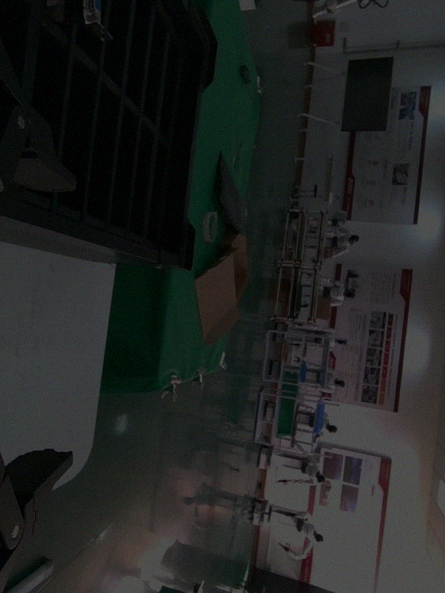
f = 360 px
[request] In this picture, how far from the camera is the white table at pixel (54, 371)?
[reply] 0.52m.
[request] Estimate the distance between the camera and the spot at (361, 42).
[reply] 6.85m.
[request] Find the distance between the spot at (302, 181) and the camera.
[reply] 7.19m.
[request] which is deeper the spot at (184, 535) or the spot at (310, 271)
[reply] The spot at (310, 271).
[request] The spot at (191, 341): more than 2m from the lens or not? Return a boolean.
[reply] False
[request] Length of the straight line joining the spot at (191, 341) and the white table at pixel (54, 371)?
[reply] 0.59m.
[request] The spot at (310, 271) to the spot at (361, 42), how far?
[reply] 4.51m.
